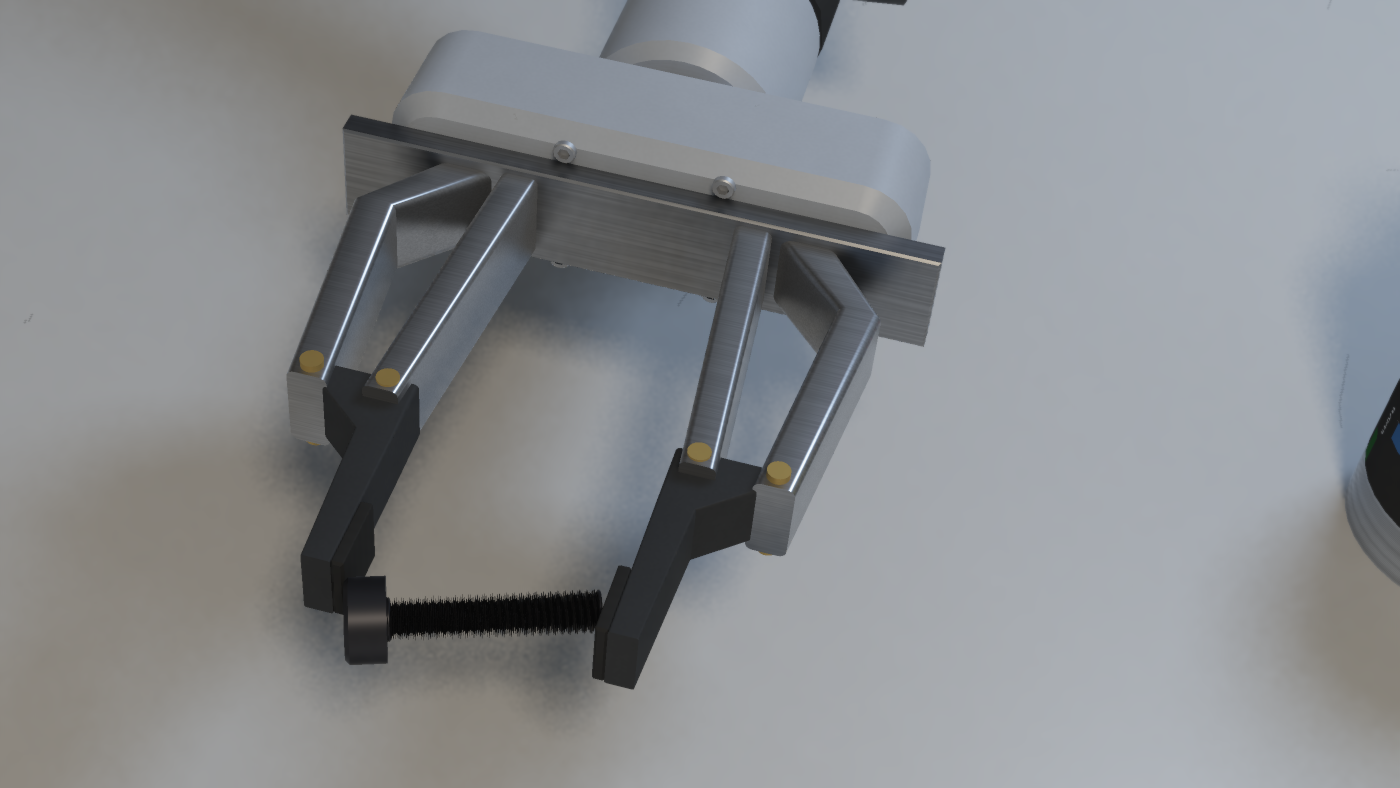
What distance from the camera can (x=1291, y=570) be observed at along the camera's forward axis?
53.3 centimetres

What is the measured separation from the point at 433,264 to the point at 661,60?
13.0cm

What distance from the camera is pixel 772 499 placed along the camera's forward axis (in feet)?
1.290

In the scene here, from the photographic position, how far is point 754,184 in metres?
0.441

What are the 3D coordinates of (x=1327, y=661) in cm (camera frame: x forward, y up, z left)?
(51.2, -6.4, -14.9)

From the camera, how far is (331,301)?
0.416 metres

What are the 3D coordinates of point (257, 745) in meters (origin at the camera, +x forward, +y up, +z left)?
(0.451, -0.074, 0.093)

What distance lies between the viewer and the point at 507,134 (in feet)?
1.468

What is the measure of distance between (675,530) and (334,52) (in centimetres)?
29.7

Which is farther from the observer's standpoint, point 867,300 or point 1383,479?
point 1383,479

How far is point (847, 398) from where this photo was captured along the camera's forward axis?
416 mm

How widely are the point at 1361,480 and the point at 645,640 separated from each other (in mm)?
246

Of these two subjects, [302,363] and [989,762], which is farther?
[989,762]

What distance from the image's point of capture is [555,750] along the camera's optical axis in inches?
18.15

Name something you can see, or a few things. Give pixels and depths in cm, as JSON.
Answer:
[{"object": "bolt", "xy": [387, 620], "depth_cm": 37.0}]

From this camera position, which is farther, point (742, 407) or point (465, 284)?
point (742, 407)

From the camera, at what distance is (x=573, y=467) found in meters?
0.523

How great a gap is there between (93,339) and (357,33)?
0.153 metres
